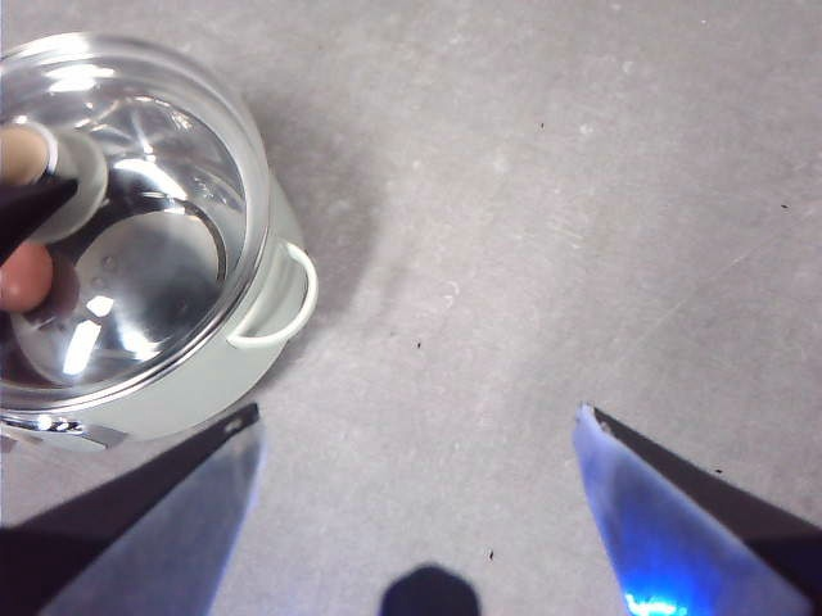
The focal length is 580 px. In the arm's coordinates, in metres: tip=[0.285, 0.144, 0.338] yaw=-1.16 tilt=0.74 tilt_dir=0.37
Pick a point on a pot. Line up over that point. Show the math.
Pot: at (238, 372)
Where the gripper would land: (397, 497)
Error right in the image ≈ -0.110 m
Error up in the image ≈ 0.074 m
Image right, in the arm's axes = (cos(yaw), sin(yaw)) = (cos(-1.16), sin(-1.16)) = (0.399, -0.917)
Image up, in the arm's axes = (-sin(yaw), cos(yaw)) = (0.917, 0.399)
Move = error right × image right + error up × image up = -0.110 × (0.399, -0.917) + 0.074 × (0.917, 0.399) = (0.024, 0.130) m
New position = tip + move = (0.285, 0.144) + (0.024, 0.130) = (0.309, 0.274) m
Distance to move = √(0.024² + 0.130²) = 0.132 m
Lined up before moving (within 0.02 m)? 0.132 ≥ 0.02, so no
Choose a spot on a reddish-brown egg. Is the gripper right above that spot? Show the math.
Reddish-brown egg: at (25, 276)
Where the gripper would land: (397, 497)
Error right in the image ≈ -0.259 m
Error up in the image ≈ 0.135 m
Image right, in the arm's axes = (cos(yaw), sin(yaw)) = (cos(-1.16), sin(-1.16)) = (0.399, -0.917)
Image up, in the arm's axes = (-sin(yaw), cos(yaw)) = (0.917, 0.399)
Move = error right × image right + error up × image up = -0.259 × (0.399, -0.917) + 0.135 × (0.917, 0.399) = (0.020, 0.291) m
New position = tip + move = (0.285, 0.144) + (0.020, 0.291) = (0.305, 0.435) m
Distance to move = √(0.020² + 0.291²) = 0.292 m
Lined up (within 0.02 m)? 0.292 ≥ 0.02, so no
